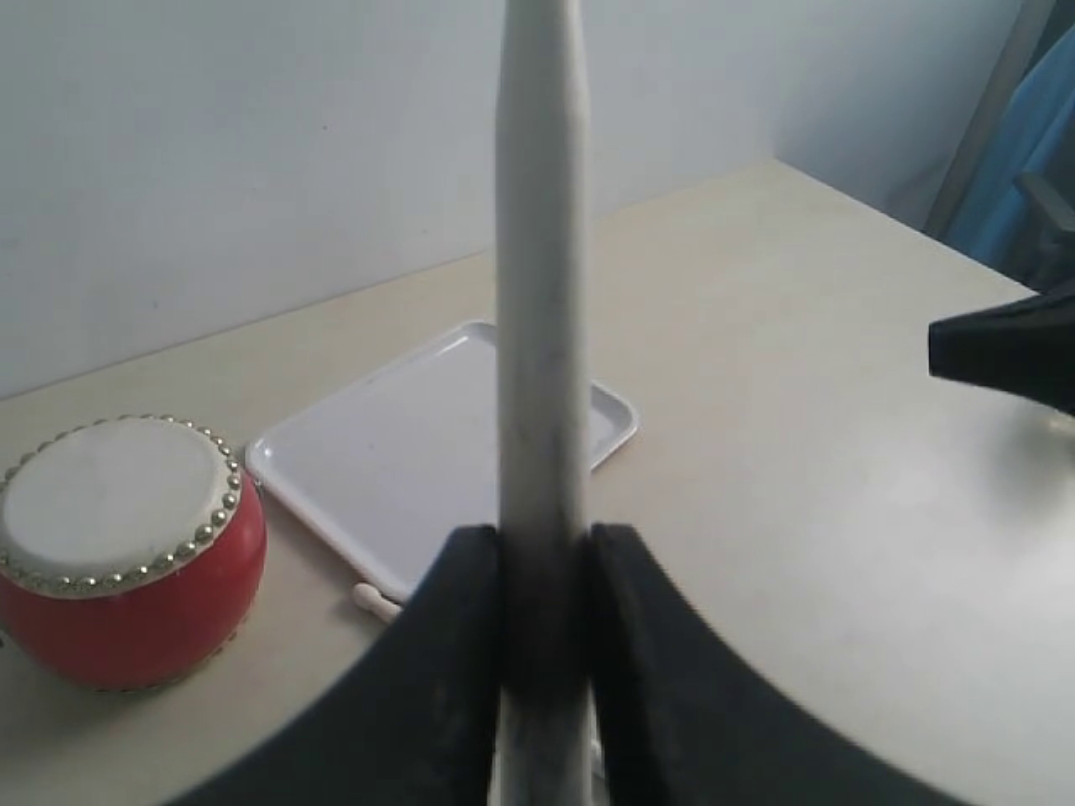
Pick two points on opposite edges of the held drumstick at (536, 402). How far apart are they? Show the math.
True size ≈ 1.2 cm
Opposite edges: (497, 403), (586, 402)
Apparent size = sqrt((586 - 497)^2 + (403 - 402)^2) = 89 px
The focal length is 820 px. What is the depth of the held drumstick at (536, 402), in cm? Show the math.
Depth = focal length * true size / apparent size = 820 * 1.2 / 89 = 11.1 cm
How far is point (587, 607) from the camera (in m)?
0.110
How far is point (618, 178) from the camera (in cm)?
92.3
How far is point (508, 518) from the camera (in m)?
0.112
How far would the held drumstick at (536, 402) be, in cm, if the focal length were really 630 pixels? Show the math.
Depth = focal length * true size / apparent size = 630 * 1.2 / 89 = 8.5 cm
